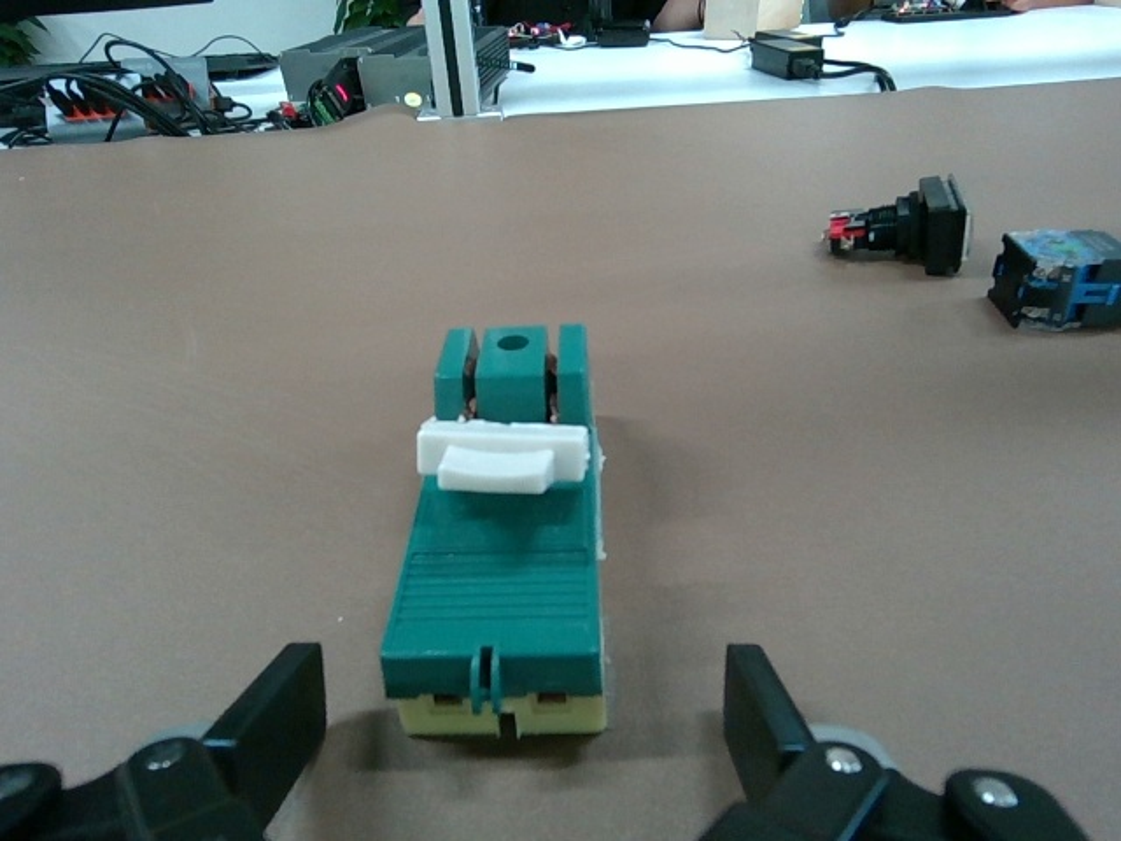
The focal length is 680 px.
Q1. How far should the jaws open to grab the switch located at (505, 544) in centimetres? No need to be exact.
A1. 4

